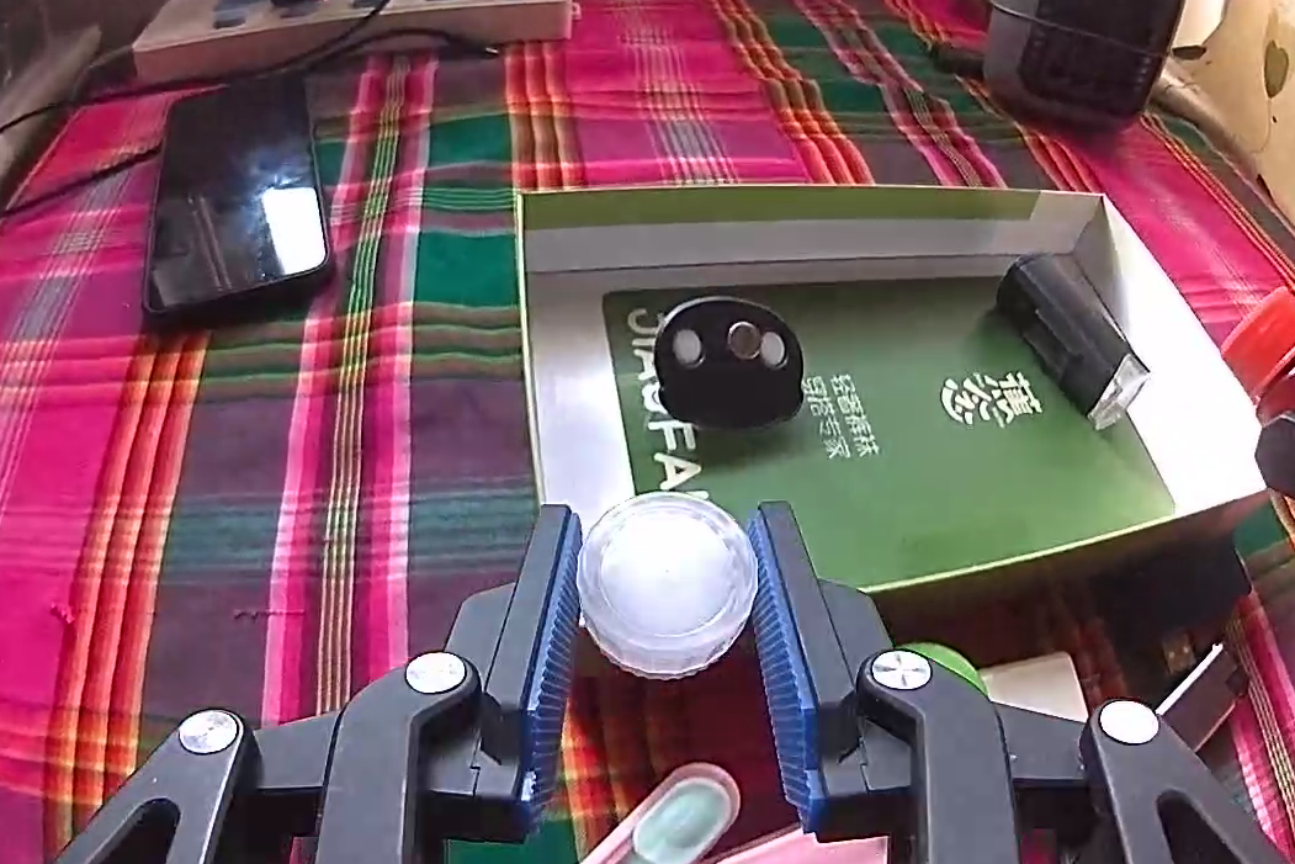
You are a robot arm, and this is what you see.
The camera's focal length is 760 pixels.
Query: Looking at the picture, what's the actual width of the black round remote near (723, 358)?
Result: I'd estimate 4.5 centimeters.
Query: What distance separates the black round remote near (723, 358) from the phone near (238, 242)?
Result: roughly 18.1 centimeters
Query: What's the camera depth reading for the phone near (238, 242)?
Result: About 24.9 centimeters from the camera.
